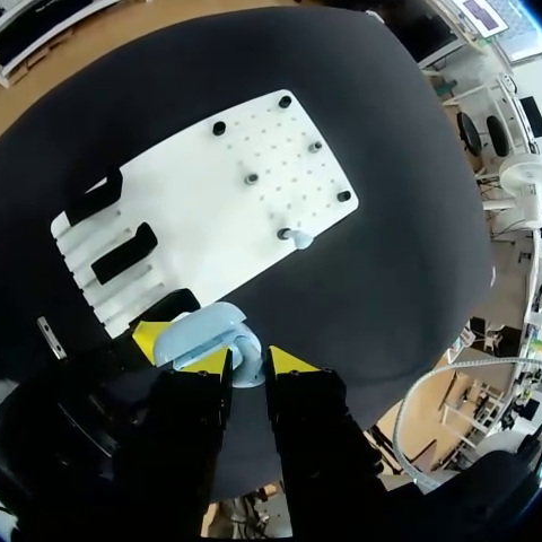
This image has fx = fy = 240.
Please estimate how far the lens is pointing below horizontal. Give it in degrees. 72 degrees
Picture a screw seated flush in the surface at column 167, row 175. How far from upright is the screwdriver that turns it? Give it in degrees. 1 degree
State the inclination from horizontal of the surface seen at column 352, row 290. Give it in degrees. 0 degrees
